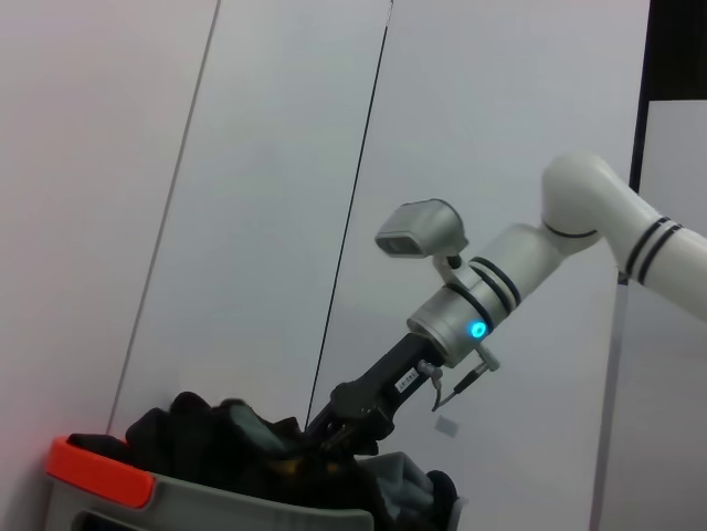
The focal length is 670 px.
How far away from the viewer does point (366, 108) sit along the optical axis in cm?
104.1

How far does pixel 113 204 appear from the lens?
1.884 ft

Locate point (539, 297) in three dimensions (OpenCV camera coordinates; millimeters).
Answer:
(271, 39, 947)

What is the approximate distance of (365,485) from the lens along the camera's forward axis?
1.592 ft

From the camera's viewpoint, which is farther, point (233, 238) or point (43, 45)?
point (233, 238)

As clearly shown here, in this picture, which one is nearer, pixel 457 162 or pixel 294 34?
pixel 294 34

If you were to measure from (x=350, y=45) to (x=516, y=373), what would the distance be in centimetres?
51.9

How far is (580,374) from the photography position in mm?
914

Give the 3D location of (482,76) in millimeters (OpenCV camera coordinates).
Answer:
(209, -295, 1038)

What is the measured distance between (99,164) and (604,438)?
3.897ft

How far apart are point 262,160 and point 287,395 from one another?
314 millimetres

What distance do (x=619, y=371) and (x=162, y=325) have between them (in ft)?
3.576

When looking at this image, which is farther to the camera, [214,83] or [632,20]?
[632,20]

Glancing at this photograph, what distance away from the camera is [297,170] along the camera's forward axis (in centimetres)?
86.5

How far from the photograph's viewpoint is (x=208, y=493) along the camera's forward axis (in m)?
0.434

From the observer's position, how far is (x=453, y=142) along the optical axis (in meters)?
1.021

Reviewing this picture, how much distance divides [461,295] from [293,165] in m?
0.322

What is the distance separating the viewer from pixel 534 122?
3.307 feet

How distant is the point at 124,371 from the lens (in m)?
0.603

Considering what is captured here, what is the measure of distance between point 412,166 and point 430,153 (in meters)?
0.034

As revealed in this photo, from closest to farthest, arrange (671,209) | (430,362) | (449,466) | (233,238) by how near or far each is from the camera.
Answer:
(430,362) → (233,238) → (449,466) → (671,209)

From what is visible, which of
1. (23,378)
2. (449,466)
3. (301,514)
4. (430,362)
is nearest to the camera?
(301,514)

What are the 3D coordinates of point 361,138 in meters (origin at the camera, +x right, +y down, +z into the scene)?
(0.024, -0.201, 1.038)
